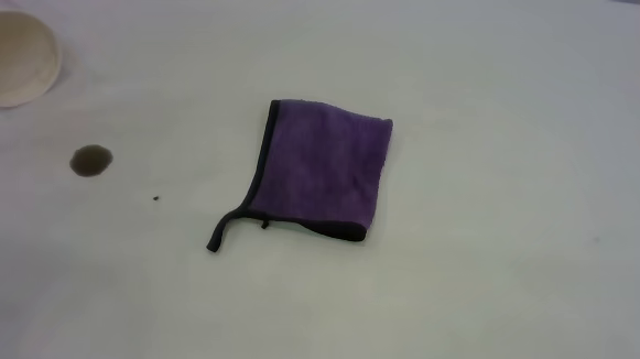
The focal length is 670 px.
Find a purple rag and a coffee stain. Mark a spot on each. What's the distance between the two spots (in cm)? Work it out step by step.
Purple rag: pixel (324, 167), depth ≈ 57.3 cm
Coffee stain: pixel (90, 161), depth ≈ 58.7 cm
Offset across the image ≈ 20.3 cm
Depth offset = 58.7 − 57.3 = 1.4 cm
Straight-line distance = √(offset across the image² + depth offset²) = √(20.3² + 1.4²) = 20.3 cm
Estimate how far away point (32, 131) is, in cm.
60.3
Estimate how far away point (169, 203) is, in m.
0.566
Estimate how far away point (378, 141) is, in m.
0.593
